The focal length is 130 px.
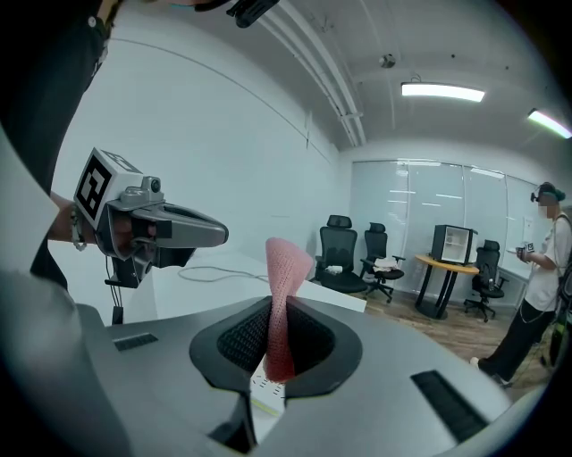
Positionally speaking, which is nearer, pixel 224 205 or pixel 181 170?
pixel 181 170

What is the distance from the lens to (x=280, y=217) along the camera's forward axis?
4.595 ft

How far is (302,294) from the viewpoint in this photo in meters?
0.53

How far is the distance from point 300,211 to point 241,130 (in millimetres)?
1092

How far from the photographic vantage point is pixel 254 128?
39.38 inches

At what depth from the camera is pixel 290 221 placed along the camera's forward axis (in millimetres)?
1538

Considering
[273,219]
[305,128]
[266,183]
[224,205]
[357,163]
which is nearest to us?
[224,205]

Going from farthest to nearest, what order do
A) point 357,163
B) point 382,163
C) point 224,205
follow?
point 357,163, point 382,163, point 224,205

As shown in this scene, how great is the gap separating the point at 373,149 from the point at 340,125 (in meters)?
0.96

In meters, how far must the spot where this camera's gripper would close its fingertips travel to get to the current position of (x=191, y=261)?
0.82

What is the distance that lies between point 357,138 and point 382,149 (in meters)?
0.53

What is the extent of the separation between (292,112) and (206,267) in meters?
1.85

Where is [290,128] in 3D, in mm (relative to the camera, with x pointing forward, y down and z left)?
(1337, -1190, -66)

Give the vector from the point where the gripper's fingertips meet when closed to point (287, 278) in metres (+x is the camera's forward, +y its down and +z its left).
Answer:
(0.000, -0.014, -0.009)

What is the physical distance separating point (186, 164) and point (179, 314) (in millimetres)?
812

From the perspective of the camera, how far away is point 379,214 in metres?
2.25

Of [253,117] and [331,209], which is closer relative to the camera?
[253,117]

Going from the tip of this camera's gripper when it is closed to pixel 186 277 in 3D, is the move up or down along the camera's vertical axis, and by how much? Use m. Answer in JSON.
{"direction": "down", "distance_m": 0.156}

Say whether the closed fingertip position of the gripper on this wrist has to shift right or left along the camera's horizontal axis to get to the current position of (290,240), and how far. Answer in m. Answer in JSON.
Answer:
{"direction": "right", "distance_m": 0.086}

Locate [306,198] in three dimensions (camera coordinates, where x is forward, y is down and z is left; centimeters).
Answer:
(174.1, -43.1, -28.7)

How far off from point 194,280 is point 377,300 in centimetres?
236.1

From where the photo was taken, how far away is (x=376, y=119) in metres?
2.00

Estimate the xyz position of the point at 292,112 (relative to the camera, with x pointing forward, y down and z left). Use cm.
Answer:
(133.4, -145.7, -10.3)

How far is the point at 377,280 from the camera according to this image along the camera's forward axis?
1975mm

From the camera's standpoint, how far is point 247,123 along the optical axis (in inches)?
37.01

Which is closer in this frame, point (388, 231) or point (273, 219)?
point (273, 219)

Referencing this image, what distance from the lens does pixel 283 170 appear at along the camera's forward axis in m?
1.36
